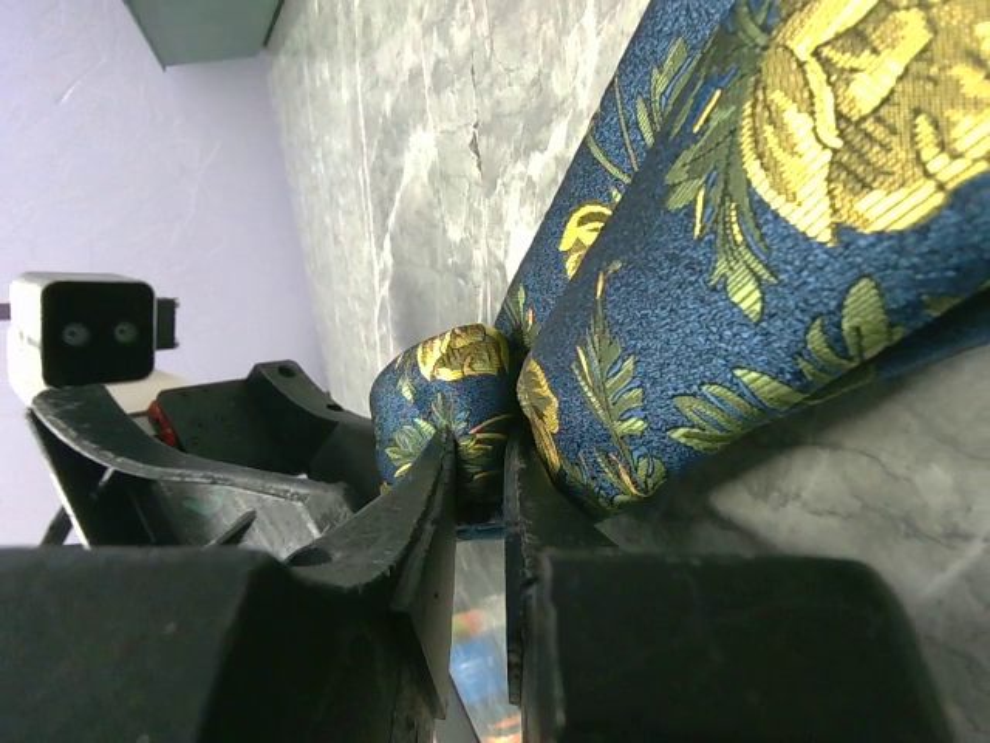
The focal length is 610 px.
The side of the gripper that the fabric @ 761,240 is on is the right.
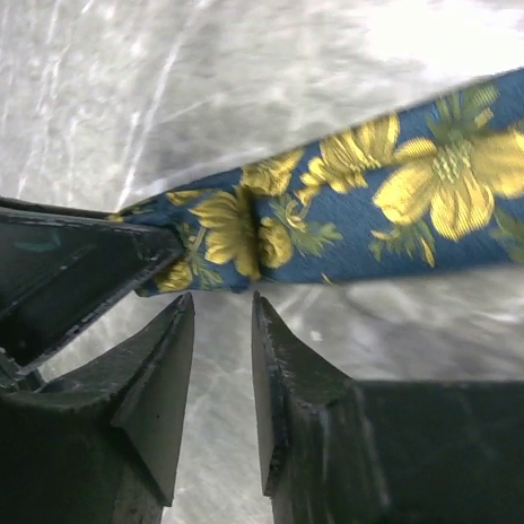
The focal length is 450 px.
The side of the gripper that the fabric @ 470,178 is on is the right.
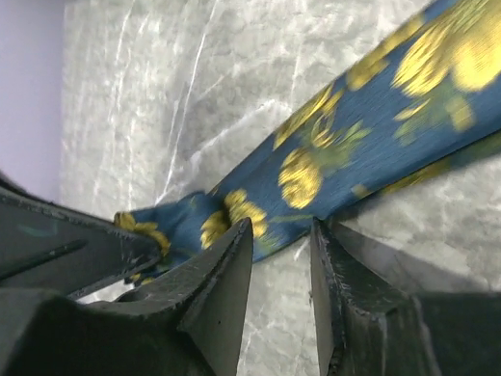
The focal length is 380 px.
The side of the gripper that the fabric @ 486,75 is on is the right.
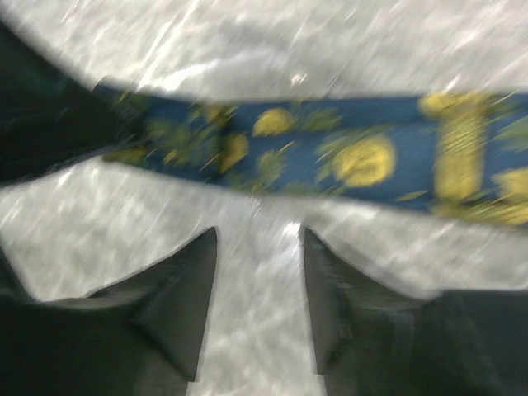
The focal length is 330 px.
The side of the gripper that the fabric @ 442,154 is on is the right.
